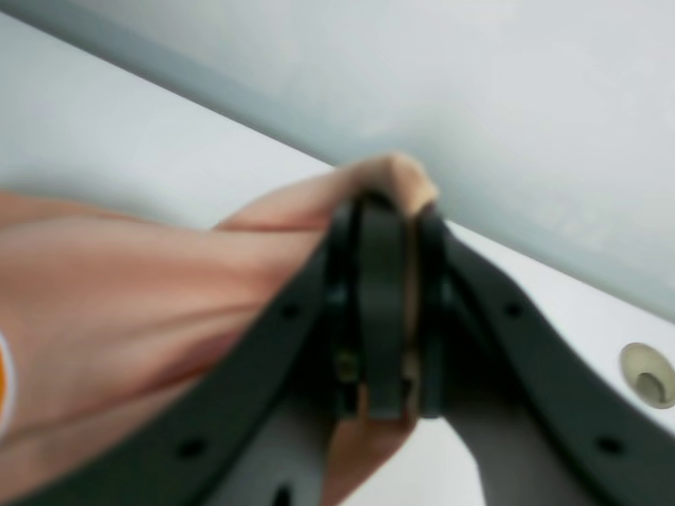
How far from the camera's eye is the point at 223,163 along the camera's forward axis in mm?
516

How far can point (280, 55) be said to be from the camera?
0.577 m

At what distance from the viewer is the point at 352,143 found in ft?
2.029

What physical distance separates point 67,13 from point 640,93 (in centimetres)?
63.5

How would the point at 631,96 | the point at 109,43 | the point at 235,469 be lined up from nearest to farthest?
the point at 235,469, the point at 631,96, the point at 109,43

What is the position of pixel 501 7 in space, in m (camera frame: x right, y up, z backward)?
(0.147, 0.220, -0.454)

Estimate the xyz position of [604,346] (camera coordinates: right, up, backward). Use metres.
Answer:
(0.268, -0.094, -0.493)

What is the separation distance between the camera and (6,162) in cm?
46.2

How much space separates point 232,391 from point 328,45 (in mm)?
531

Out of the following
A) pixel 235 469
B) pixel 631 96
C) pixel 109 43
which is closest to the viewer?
pixel 235 469

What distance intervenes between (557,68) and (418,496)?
0.395 m

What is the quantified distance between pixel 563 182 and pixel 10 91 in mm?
541

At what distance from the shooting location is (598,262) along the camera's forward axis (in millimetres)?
599

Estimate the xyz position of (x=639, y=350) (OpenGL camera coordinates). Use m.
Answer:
(0.308, -0.100, -0.496)

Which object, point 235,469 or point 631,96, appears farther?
point 631,96

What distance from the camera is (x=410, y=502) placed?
0.381 m

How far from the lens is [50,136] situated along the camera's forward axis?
1.597 feet

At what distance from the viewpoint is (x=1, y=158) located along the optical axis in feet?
1.519

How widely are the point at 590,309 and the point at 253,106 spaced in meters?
0.446

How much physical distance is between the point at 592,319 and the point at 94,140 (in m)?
0.507

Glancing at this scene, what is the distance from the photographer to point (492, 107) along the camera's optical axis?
1.710 feet

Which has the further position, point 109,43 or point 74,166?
point 109,43

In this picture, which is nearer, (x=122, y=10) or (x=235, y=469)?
(x=235, y=469)
